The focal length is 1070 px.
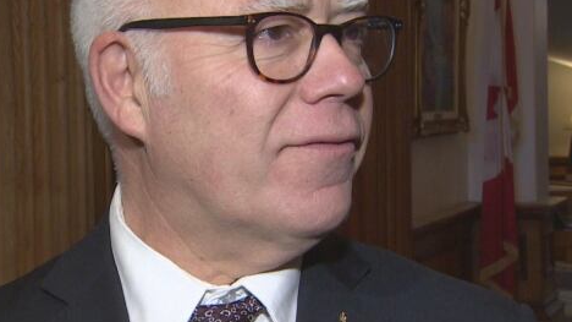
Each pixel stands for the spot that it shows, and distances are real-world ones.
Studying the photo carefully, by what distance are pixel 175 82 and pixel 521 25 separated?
6.10 metres

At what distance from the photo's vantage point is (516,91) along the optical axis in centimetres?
656

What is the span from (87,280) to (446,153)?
5012 mm

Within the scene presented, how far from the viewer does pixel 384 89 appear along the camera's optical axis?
4198 millimetres

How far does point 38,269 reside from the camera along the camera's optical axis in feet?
5.13

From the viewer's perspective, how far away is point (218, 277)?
1.45 meters

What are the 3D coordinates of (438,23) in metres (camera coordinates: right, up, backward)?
(0.84, 0.76, -5.94)

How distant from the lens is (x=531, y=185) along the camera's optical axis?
715 centimetres

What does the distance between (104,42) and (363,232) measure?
293cm

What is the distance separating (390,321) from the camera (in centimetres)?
148

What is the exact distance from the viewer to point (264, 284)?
144 centimetres

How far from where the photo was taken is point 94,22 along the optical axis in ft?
4.75

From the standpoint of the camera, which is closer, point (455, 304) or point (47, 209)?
point (455, 304)

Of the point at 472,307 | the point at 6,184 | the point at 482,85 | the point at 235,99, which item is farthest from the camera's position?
the point at 482,85

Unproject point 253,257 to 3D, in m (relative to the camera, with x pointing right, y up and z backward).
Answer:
(-0.04, -0.13, -1.41)

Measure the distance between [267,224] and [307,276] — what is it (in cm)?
23

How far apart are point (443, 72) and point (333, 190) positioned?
4.88 m

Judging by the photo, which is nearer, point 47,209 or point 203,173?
point 203,173

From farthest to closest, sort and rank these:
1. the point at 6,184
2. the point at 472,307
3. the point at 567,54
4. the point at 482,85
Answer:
the point at 567,54, the point at 482,85, the point at 6,184, the point at 472,307

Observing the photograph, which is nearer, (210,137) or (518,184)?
(210,137)

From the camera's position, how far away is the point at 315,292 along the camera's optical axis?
1.51m

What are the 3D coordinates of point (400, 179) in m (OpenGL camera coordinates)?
(0.47, -0.08, -4.43)

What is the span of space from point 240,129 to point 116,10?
0.25m
